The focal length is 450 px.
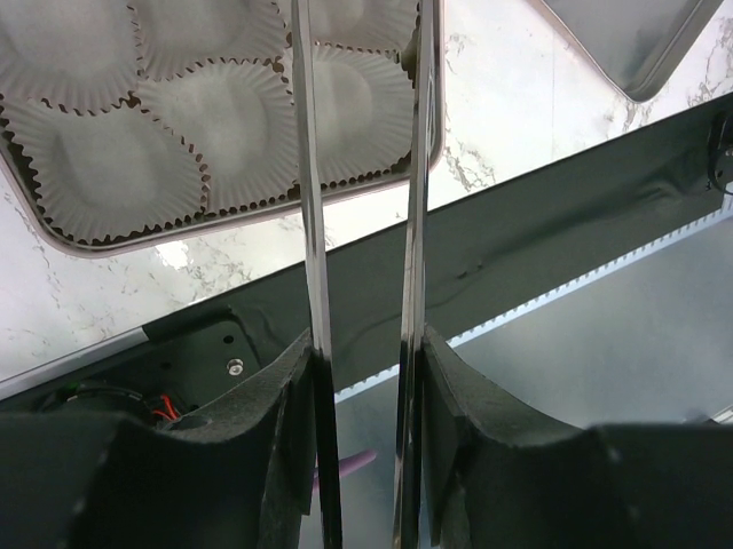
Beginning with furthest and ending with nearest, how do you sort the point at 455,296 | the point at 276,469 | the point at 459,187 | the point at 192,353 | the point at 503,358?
the point at 503,358, the point at 455,296, the point at 459,187, the point at 192,353, the point at 276,469

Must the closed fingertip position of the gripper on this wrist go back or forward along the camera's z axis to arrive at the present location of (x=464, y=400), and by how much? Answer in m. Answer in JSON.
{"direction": "back", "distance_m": 0.066}

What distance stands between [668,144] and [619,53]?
10.5 cm

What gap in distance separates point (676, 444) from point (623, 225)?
1.331 ft

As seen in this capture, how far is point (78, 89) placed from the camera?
18.3cm

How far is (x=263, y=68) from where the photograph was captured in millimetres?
193

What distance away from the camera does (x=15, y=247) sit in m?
0.221

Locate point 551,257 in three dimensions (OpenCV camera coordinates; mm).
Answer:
(147, -15, 369)

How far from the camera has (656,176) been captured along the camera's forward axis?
374mm

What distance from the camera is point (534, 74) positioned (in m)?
0.286

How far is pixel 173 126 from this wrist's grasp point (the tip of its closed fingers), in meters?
0.131

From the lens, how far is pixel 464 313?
360 millimetres

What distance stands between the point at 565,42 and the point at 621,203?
0.149 metres

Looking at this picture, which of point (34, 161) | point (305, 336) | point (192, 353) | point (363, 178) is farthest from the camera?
point (192, 353)

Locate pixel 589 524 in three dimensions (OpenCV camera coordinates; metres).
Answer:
(0.017, 0.020, 0.035)

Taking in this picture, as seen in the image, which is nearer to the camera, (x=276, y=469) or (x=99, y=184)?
(x=276, y=469)

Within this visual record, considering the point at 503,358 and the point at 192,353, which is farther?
the point at 503,358

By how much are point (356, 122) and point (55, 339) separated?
0.685 ft

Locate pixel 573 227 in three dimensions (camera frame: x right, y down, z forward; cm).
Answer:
(16.2, -4.0, 36.3)

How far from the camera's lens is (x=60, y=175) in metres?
0.194

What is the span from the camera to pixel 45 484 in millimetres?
31

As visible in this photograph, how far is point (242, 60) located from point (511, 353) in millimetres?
330

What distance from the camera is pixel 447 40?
254 millimetres

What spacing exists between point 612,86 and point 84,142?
1.084ft

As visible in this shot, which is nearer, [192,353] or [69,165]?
[69,165]

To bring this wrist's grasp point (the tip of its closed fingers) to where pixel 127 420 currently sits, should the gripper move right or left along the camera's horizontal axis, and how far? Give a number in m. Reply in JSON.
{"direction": "left", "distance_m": 0.017}

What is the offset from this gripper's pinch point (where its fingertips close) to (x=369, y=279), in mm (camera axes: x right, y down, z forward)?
(-1, -16, 162)
